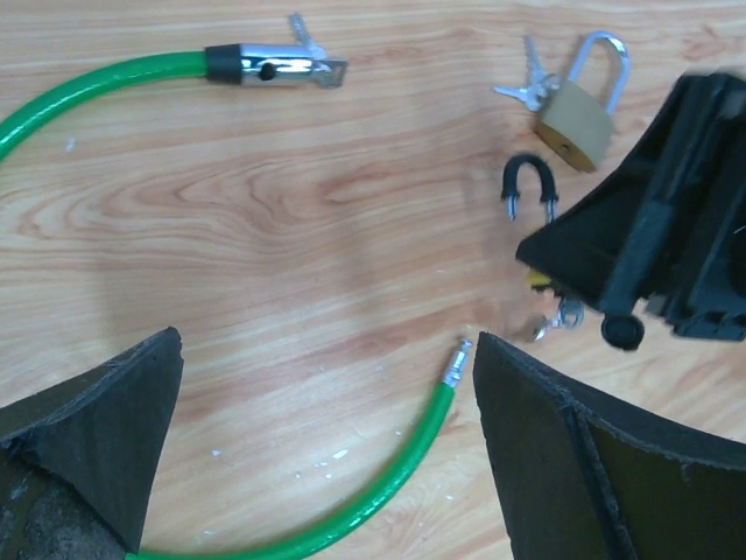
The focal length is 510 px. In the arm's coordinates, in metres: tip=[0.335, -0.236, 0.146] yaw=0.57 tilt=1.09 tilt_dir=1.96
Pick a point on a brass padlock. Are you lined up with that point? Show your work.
Brass padlock: at (577, 118)
Where the gripper would land, going straight down: (245, 354)
Gap right in the image ≈ 0.227 m
Gap up in the image ≈ 0.172 m
Image right, in the arm's axes = (cos(yaw), sin(yaw)) = (cos(0.57), sin(0.57)) = (0.842, 0.540)
Image up, in the arm's axes = (-sin(yaw), cos(yaw)) = (-0.540, 0.842)
Move = gap right × image right + gap up × image up = 0.227 × (0.842, 0.540) + 0.172 × (-0.540, 0.842) = (0.098, 0.267) m
Goal = tip + move = (0.335, -0.236) + (0.098, 0.267) = (0.433, 0.031) m
Distance to move = √(0.098² + 0.267²) = 0.284 m
Lined up (within 0.02 m)? 0.284 ≥ 0.02, so no
